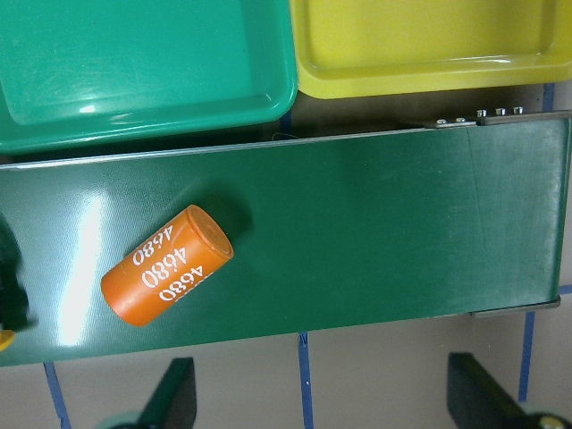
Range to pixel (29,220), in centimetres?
The depth is 28.8 centimetres.
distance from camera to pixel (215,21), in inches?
Depth: 12.7 inches.
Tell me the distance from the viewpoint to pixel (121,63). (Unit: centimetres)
It's roughly 32.6 centimetres from the lens.
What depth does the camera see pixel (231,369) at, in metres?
Its depth is about 0.413 metres.
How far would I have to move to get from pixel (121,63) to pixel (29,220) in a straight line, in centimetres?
About 13.7 centimetres.
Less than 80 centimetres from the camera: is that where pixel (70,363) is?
Yes
